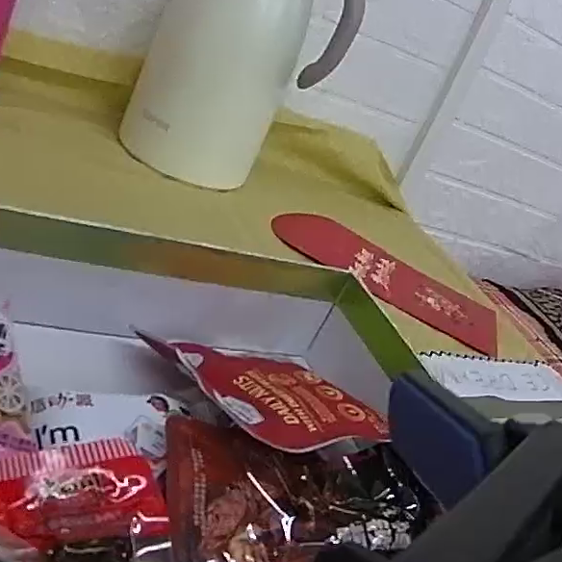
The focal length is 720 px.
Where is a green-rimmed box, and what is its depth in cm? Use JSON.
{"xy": [72, 285], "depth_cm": 37.2}
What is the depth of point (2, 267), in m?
0.35
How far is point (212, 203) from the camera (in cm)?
63.6
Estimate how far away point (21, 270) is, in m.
0.36
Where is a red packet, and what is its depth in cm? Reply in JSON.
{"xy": [318, 237], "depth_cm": 64.9}
